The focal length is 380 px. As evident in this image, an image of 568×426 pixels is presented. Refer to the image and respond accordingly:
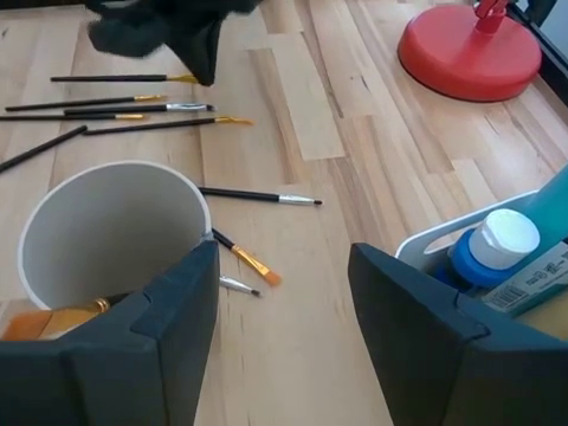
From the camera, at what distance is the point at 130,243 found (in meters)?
0.230

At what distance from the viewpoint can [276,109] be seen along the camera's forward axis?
1.299 ft

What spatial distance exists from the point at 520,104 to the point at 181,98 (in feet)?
1.177

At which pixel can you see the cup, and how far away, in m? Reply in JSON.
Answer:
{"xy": [115, 237], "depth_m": 0.220}

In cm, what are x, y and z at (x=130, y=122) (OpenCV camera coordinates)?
(-15.4, -9.1, 37.2)

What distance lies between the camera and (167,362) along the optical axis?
6.1 cm

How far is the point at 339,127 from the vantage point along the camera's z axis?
38.8 cm

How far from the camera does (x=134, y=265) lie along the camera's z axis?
247 mm

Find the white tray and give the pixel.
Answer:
[434, 241]

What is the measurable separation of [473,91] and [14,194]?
455 millimetres

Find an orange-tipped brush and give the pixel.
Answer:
(56, 320)

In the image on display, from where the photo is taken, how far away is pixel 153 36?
0.264 metres

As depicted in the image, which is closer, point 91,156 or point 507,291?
point 507,291

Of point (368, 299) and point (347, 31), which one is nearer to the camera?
point (368, 299)

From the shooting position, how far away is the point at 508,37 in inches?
17.41

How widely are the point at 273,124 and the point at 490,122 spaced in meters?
0.222

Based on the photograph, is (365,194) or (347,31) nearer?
(365,194)

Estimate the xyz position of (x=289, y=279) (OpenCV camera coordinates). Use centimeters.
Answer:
(0.3, 5.1, 29.4)

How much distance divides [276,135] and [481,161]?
0.195 m

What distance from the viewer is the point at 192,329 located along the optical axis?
0.075m
